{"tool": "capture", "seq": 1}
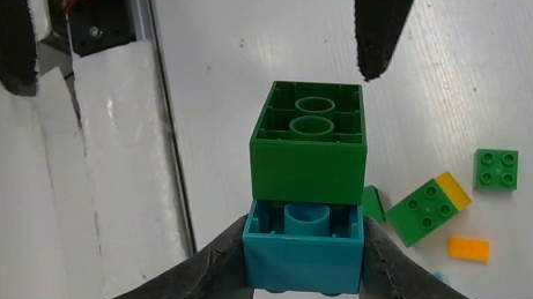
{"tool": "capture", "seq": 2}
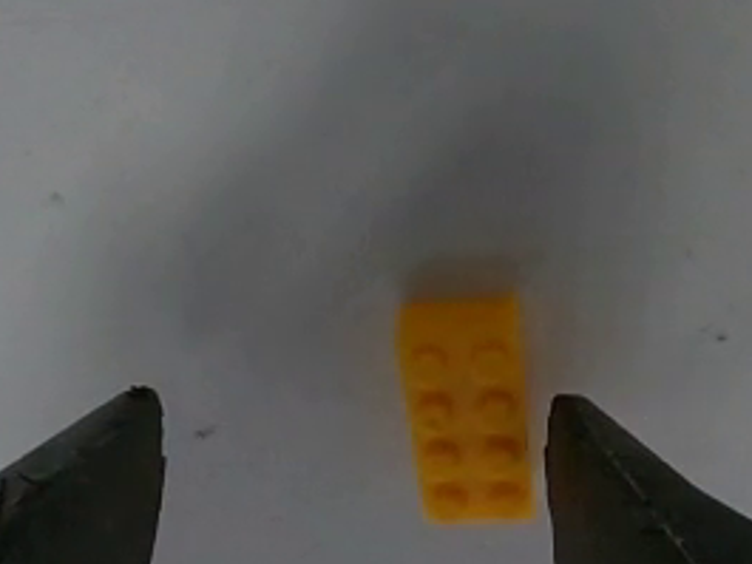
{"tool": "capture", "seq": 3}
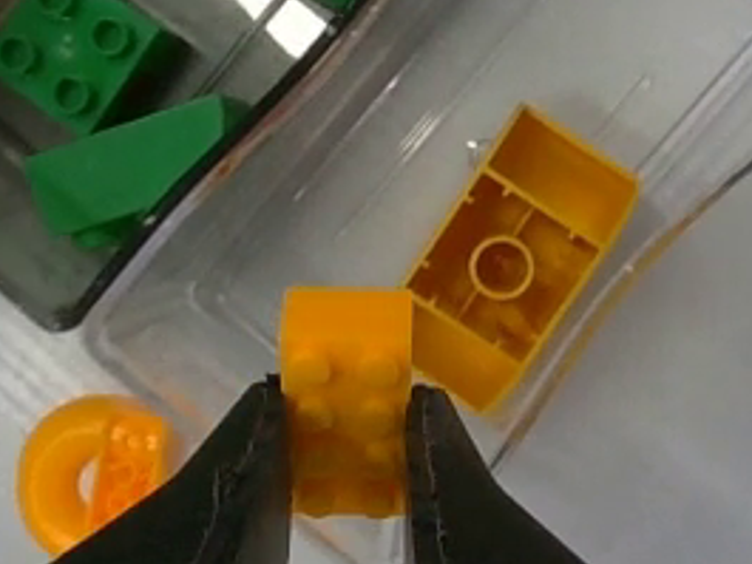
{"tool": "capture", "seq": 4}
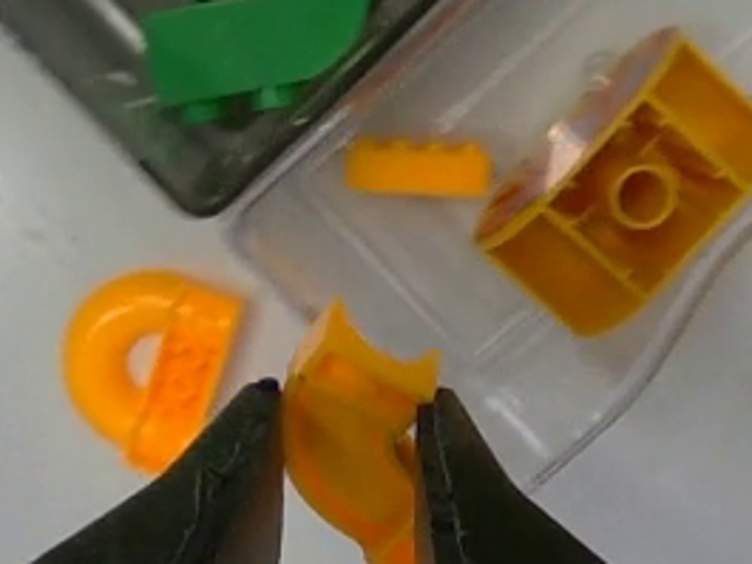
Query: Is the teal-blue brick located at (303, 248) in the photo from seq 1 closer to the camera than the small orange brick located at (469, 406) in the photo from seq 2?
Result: Yes.
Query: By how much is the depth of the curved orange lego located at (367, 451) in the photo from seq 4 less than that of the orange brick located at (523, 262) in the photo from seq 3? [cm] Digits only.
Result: 11.6
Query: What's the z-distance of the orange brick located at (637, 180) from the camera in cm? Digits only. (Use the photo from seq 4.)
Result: 23.2
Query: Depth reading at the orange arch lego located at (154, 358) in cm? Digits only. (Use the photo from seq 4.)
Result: 27.3
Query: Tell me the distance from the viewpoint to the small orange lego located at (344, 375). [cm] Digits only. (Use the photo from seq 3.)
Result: 14.1
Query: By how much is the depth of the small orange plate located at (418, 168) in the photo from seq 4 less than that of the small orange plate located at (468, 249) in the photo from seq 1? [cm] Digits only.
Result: 11.7
